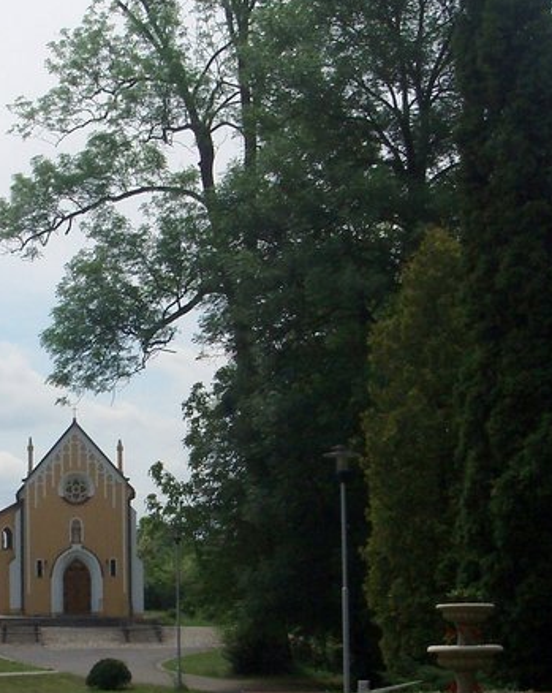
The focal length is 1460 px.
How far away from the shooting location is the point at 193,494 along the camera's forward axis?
37.9 meters

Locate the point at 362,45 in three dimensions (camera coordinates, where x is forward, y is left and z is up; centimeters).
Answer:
(3532, -211, 731)

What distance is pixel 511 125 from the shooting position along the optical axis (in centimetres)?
2725

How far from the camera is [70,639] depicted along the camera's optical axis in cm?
6503

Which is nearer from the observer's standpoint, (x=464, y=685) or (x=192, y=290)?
(x=464, y=685)

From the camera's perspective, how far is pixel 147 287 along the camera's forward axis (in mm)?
38407

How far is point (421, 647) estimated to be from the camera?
28.4 meters

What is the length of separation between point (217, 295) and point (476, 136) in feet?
36.9

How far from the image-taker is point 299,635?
3767cm

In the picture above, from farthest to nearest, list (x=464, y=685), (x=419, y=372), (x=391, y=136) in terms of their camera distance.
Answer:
(x=391, y=136) > (x=419, y=372) > (x=464, y=685)

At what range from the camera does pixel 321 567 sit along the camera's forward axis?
35.5 metres

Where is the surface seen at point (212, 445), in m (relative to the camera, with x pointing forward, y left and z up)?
(36.84, 1.59, -2.48)

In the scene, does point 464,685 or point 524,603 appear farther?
point 524,603

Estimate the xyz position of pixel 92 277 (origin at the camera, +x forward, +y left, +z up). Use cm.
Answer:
(3790, 476, 179)

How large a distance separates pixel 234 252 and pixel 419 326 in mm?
6637

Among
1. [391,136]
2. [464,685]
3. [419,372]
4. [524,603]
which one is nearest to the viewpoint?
[464,685]

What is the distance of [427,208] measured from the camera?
3391cm

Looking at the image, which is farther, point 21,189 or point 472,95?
point 21,189

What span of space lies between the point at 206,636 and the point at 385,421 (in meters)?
42.9

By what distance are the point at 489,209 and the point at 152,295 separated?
43.5 feet

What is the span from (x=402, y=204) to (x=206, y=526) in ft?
32.9

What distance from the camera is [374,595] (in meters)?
30.2

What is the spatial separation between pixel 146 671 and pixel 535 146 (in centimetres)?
2930
